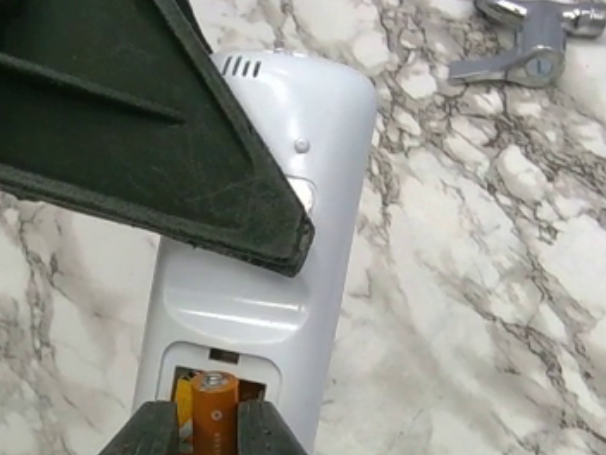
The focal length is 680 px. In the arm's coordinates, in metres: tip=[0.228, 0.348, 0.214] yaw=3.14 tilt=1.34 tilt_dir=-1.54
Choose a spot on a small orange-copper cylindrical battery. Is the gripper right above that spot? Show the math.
Small orange-copper cylindrical battery: at (216, 386)
Spot straight below the gripper: (209, 418)
Gap right in the picture: about 0.002 m
Gap up in the picture: about 0.006 m
Picture right, in the arm's axes = (cos(yaw), sin(yaw)) = (cos(3.14), sin(3.14)) = (-1.000, 0.002)
Picture up, in the arm's axes = (-sin(yaw), cos(yaw)) = (-0.002, -1.000)
Move = gap right * picture right + gap up * picture up = 0.002 * (-1.000, 0.002) + 0.006 * (-0.002, -1.000) = (-0.002, -0.006) m
New position = tip + move = (0.228, 0.348) + (-0.002, -0.006) = (0.226, 0.342) m
Distance to move = sqrt((-0.002)^2 + (-0.006)^2) = 0.006 m
Lined up (within 0.02 m)? 0.006 < 0.02, so yes
